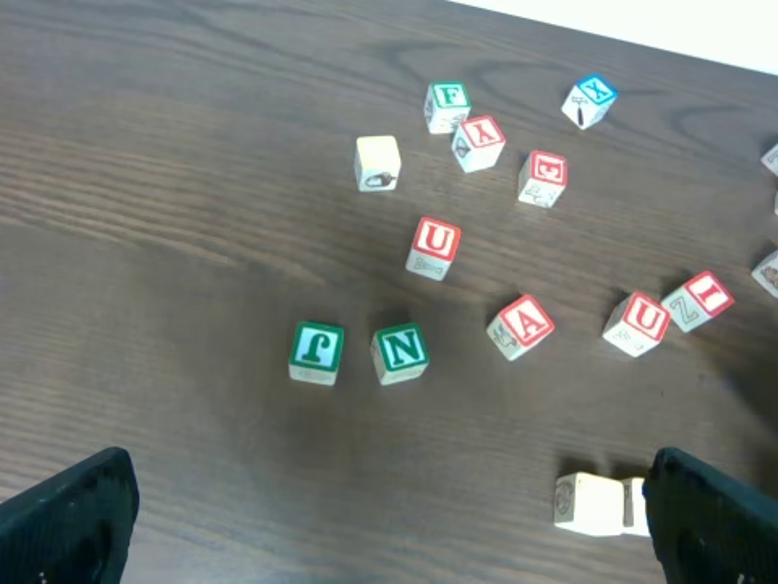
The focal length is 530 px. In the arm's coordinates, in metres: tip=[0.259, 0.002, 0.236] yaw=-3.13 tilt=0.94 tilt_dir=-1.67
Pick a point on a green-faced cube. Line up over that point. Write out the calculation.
Green-faced cube: at (315, 356)
Spot straight below the gripper: (321, 537)
Error right in the image: about -0.012 m
Error up in the image: about 0.101 m
Image right, in the arm's axes = (cos(yaw), sin(yaw)) = (cos(-3.13), sin(-3.13)) = (-1.000, -0.012)
Image up, in the arm's axes = (-sin(yaw), cos(yaw)) = (0.012, -1.000)
Move = error right * image right + error up * image up = -0.012 * (-1.000, -0.012) + 0.101 * (0.012, -1.000) = (0.013, -0.101) m
Target = tip + move = (0.259, 0.002) + (0.013, -0.101) = (0.272, -0.099) m
Length of the move = sqrt(0.013^2 + (-0.101)^2) = 0.102 m
Lined up already (within 0.02 m)? 0.102 >= 0.02, so no
